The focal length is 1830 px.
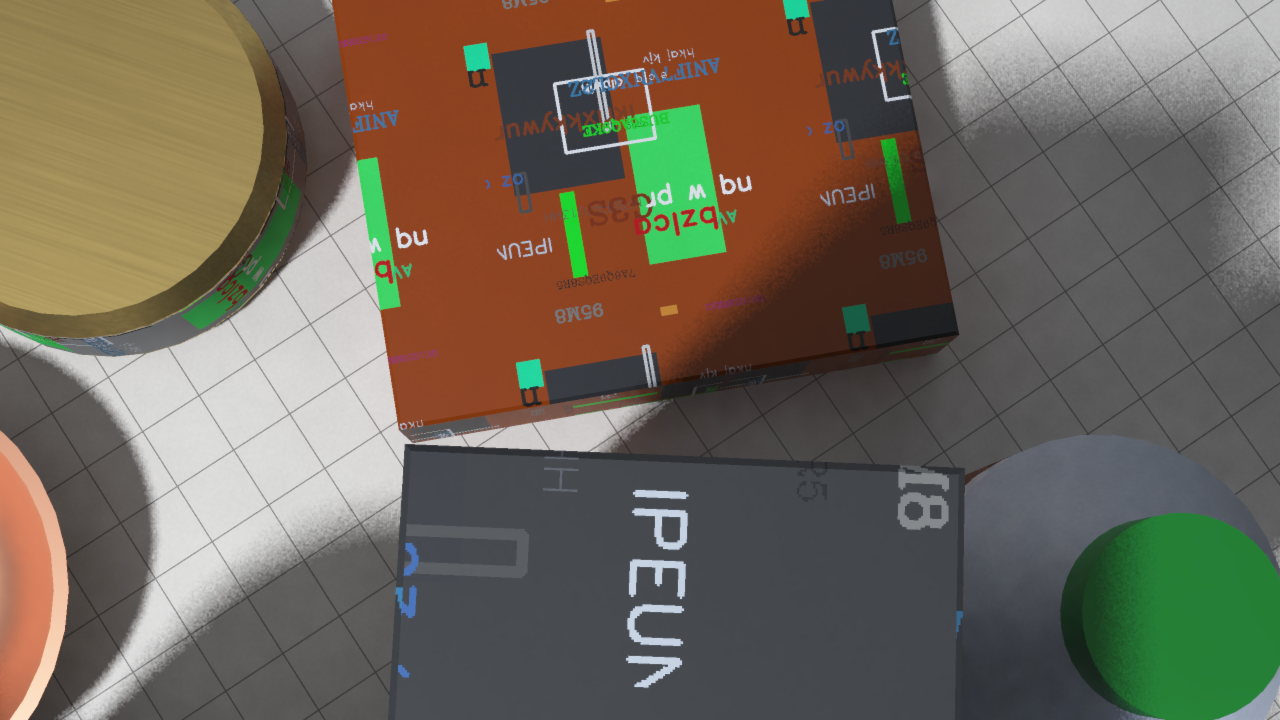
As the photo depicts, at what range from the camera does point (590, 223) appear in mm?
386

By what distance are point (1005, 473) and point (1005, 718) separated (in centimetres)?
4.1

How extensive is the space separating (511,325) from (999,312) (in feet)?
0.370

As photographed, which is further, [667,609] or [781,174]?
[781,174]

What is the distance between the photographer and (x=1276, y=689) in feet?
1.000

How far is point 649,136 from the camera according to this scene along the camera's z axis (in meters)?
0.389

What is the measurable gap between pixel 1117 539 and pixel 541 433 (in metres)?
0.170

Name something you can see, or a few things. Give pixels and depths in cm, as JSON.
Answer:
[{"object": "bottle", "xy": [1114, 589], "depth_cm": 26.5}]

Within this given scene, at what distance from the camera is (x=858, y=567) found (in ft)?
0.617

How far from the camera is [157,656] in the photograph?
0.401 metres

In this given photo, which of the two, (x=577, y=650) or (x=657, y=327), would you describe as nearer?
(x=577, y=650)

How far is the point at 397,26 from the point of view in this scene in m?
0.392

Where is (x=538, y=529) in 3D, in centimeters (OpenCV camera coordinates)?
(-1.0, 1.7, 18.8)

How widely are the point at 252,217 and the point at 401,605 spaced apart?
0.210 metres

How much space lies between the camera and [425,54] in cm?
39.1

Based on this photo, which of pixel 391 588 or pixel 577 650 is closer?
pixel 577 650

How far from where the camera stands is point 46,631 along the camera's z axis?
0.382 m

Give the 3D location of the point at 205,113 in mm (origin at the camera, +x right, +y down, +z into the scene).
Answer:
(-91, -51, 382)
